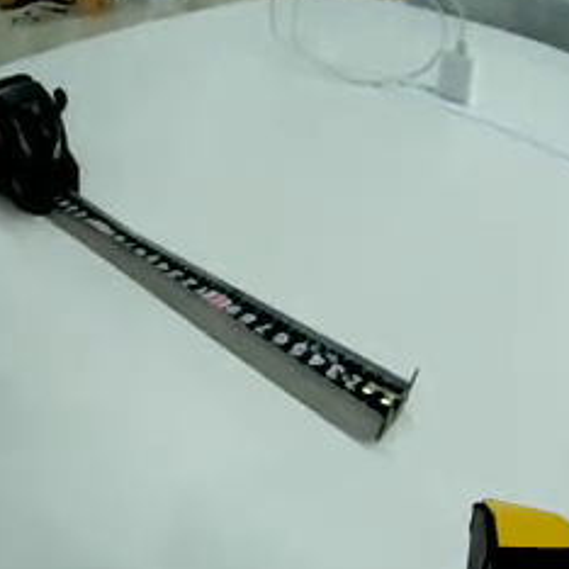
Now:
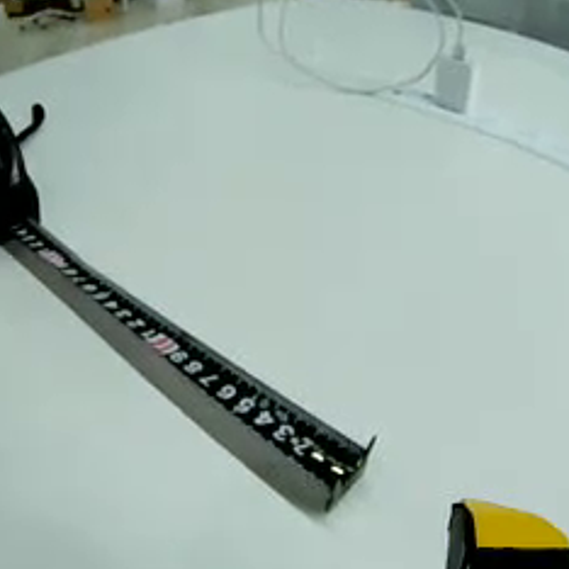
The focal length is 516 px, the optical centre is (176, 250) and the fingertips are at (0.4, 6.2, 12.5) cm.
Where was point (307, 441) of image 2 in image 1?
[356, 377]
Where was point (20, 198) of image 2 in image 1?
[62, 170]
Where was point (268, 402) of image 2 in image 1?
[319, 346]
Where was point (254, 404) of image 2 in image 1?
[306, 348]
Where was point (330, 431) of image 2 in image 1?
[376, 368]
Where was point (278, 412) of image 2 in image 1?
[328, 354]
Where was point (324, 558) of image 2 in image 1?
[364, 493]
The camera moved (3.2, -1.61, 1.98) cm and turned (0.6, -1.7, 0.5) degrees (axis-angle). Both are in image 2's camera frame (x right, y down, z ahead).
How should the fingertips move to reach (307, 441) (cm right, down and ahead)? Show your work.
Same point in image 1: (356, 377)
Lens distortion: large, but it has little effect on this depth
With the camera's turn undone = (356, 377) rotated by (-0.6, 1.7, -0.5) degrees = (375, 383)
Parallax in x = 375 - 307 = 68 px
Pixels from centre = 375 - 176 = 199 px
Depth = (focal length × move right - pixels from centre × move ahead) / parallax = (516 × 3.2 - 199 × 1.98) / 68 = (1651.2 - 394.02) / 68 = 1257.18 / 68 = 18.5 cm
Right of the camera ≈ 5.1 cm
Down from the camera ≈ 7.3 cm
Offset = (right, down, depth) - fingertips = (5.1, 7.3, 18.5) - (0.4, 6.2, 12.5) = (4.7, 1.1, 6.0) cm
If I closed now, would that point be between the fingertips? no
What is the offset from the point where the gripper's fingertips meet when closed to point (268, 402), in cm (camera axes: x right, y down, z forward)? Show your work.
Same point in image 1: (319, 346)
Lens distortion: small
With the camera's turn undone = (319, 346) rotated by (-0.6, 1.7, -0.5) degrees = (337, 351)
Parallax in x = 337 - 268 = 69 px
Pixels from centre = 337 - 176 = 161 px
Depth = (focal length × move right - pixels from centre × move ahead) / parallax = (516 × 3.2 - 161 × 1.98) / 69 = (1651.2 - 318.78) / 69 = 1332.42 / 69 = 19.3 cm
Right of the camera ≈ 3.6 cm
Down from the camera ≈ 5.9 cm
Offset = (right, down, depth) - fingertips = (3.6, 5.9, 19.3) - (0.4, 6.2, 12.5) = (3.2, -0.3, 6.8) cm
If I closed now, would that point be between the fingertips? no
